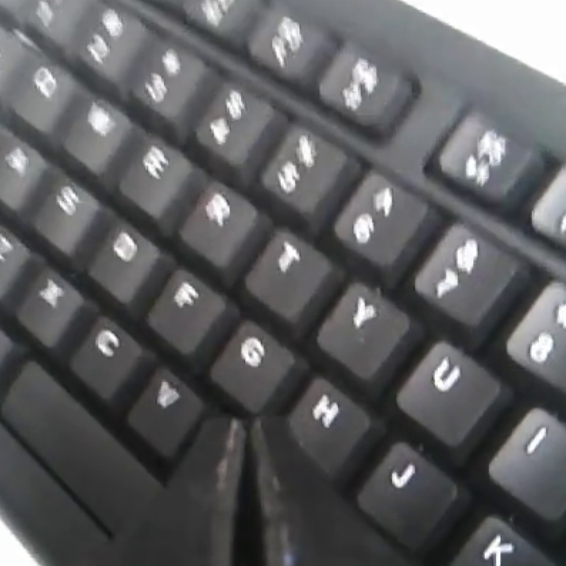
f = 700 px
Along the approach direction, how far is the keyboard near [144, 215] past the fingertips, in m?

0.054 metres

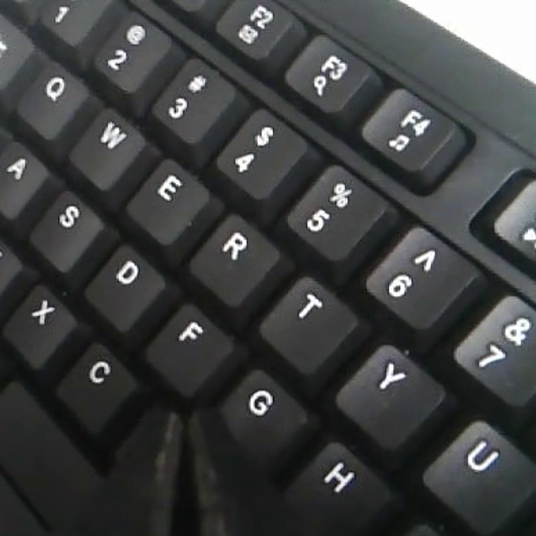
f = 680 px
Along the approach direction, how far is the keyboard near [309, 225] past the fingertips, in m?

0.025 metres

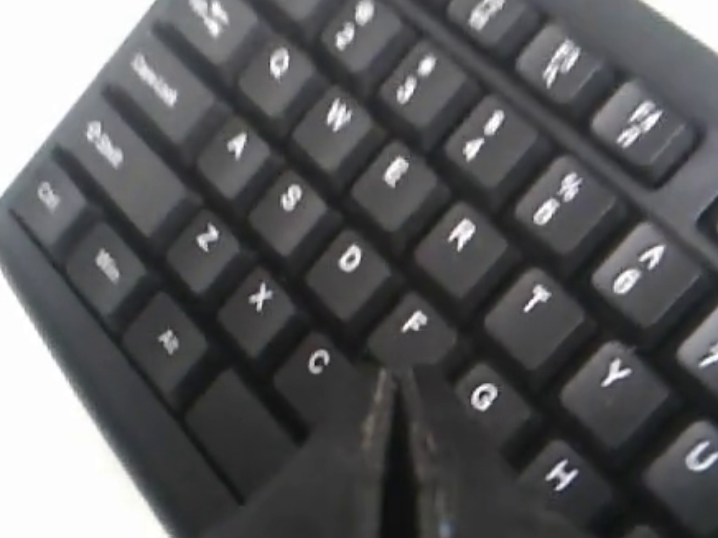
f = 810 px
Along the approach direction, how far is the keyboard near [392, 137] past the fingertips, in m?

0.065 metres

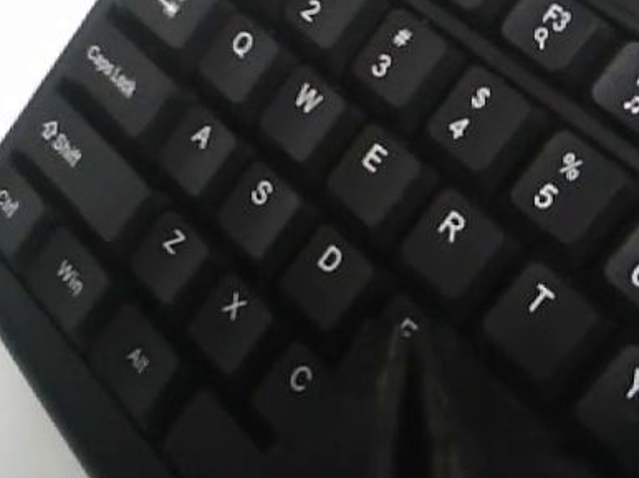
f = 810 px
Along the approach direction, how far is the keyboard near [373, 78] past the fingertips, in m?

0.044 metres

